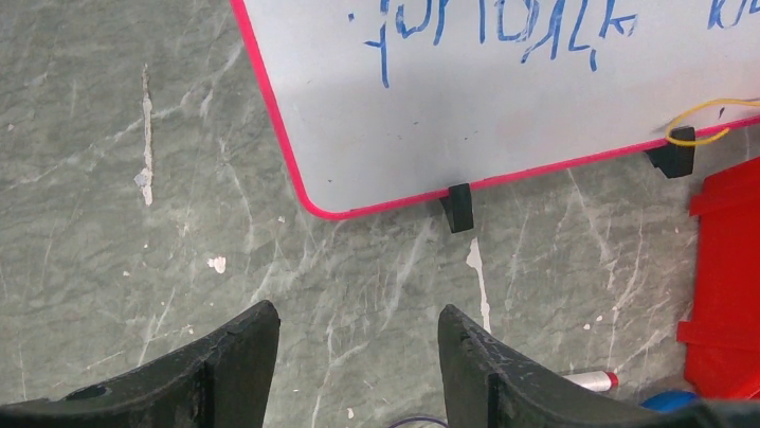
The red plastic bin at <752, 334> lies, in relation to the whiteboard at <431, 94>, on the right side of it in the image.
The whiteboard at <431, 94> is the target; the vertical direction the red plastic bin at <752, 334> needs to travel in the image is up.
